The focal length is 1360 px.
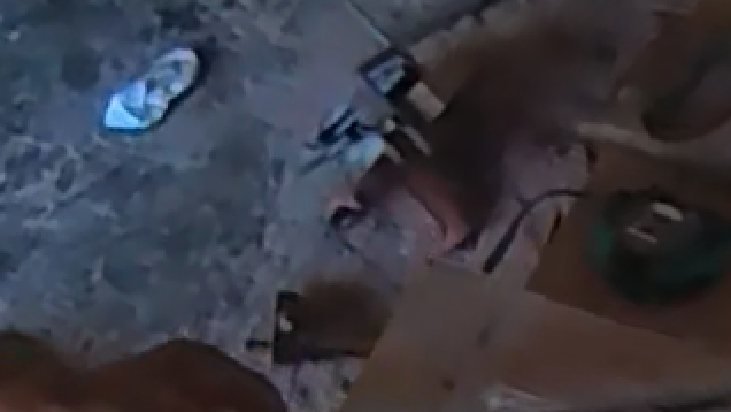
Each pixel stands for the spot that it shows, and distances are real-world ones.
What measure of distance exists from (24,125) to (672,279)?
4.007 feet

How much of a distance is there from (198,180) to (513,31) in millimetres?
483

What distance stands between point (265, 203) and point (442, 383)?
1.035 meters

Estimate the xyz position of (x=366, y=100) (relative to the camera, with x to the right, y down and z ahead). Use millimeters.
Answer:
(1, -117, 1507)

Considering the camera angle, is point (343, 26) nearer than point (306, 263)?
No

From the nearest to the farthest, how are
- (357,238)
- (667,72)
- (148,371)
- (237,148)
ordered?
(148,371)
(667,72)
(357,238)
(237,148)

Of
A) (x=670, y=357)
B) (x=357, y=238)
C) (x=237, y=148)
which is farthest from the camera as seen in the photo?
(x=237, y=148)

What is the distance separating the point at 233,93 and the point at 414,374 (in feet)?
3.865

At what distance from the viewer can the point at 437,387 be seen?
66.3 centimetres

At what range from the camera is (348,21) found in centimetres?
184.6

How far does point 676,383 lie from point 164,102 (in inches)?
48.73

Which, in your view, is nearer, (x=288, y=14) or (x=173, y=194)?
(x=173, y=194)

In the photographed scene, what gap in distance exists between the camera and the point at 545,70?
71.96 inches

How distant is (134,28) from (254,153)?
0.302m

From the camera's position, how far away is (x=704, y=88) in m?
0.856

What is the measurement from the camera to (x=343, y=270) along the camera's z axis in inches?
62.89

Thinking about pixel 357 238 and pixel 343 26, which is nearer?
pixel 357 238

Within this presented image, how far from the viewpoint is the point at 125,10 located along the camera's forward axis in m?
1.937

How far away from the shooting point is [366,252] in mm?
1586

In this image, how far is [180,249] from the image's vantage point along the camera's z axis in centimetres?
166.5

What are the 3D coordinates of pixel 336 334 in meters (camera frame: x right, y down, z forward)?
(-0.032, 0.145, 1.529)

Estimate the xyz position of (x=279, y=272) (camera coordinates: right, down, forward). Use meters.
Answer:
(-0.104, 0.080, 1.633)

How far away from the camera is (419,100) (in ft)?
4.946
